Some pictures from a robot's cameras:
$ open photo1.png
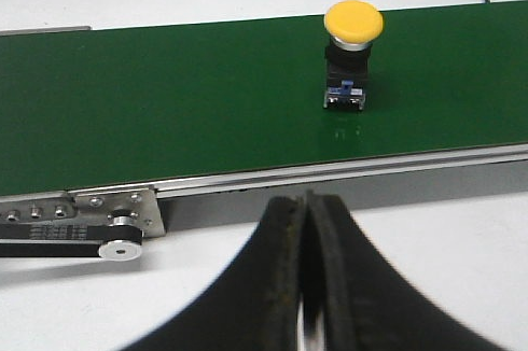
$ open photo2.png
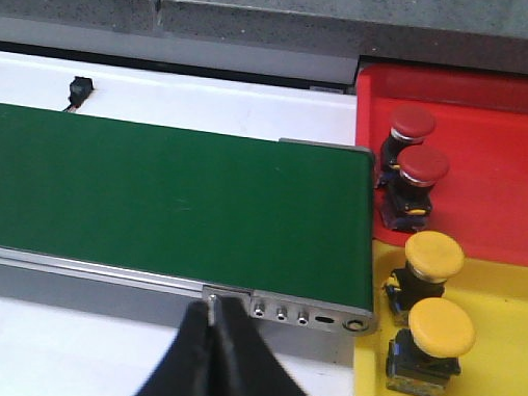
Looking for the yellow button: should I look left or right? Right.
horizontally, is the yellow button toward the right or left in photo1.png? Right.
